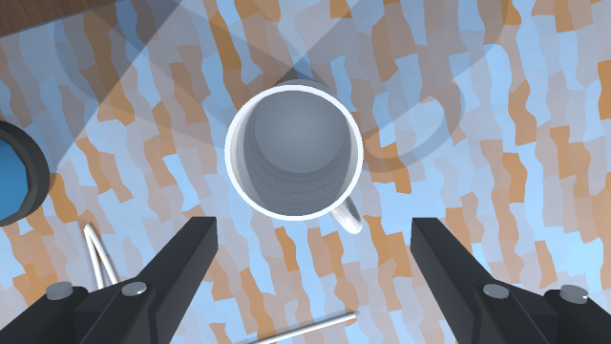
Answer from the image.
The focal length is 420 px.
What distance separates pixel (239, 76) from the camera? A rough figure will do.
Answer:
The depth is 34 centimetres.
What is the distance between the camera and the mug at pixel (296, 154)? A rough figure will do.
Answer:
That's 35 centimetres.
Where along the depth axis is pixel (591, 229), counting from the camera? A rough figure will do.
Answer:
It's roughly 36 centimetres from the lens.
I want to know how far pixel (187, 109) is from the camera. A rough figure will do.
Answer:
Approximately 35 centimetres.
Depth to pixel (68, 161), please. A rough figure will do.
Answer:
It's about 36 centimetres away.
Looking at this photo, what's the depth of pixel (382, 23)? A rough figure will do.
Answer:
About 33 centimetres from the camera.
